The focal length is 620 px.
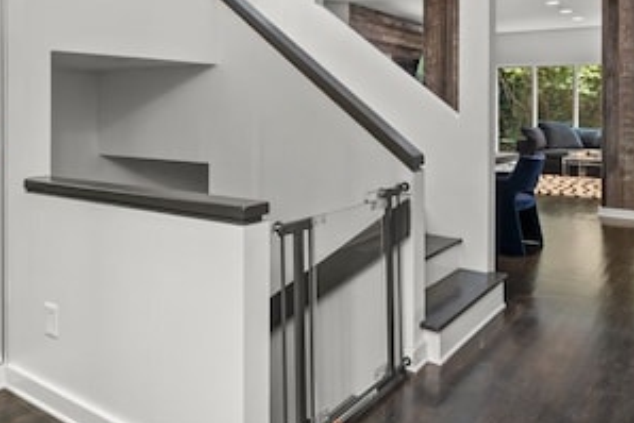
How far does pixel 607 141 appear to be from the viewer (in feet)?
23.1

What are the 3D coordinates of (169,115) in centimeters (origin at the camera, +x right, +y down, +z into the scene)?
(-98, -64, 400)

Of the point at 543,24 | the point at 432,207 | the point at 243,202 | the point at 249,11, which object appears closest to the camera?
the point at 243,202

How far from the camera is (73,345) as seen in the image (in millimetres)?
2545

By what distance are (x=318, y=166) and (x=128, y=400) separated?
1.76 metres

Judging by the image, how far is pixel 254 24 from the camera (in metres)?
3.54

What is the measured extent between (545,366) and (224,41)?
243cm

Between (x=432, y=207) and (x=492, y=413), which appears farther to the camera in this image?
(x=432, y=207)

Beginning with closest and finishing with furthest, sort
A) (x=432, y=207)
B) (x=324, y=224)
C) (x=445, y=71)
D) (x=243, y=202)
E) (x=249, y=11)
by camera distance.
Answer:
1. (x=243, y=202)
2. (x=324, y=224)
3. (x=249, y=11)
4. (x=432, y=207)
5. (x=445, y=71)

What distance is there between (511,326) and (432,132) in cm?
130

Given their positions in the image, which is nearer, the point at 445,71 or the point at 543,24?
the point at 445,71

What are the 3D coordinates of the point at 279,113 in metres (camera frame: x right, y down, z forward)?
(-0.23, -0.60, 3.74)

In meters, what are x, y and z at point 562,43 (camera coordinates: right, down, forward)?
(4.87, -3.38, 12.31)

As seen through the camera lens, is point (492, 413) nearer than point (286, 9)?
Yes

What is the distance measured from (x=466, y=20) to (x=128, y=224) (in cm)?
266

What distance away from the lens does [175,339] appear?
2168 millimetres

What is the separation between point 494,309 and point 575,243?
242 centimetres

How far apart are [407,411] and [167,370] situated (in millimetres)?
1067

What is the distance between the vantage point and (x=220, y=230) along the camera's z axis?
1981mm

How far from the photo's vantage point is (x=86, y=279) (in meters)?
2.45

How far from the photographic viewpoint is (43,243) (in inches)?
103

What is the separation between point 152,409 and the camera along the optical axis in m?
2.29

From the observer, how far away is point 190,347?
2.13 m
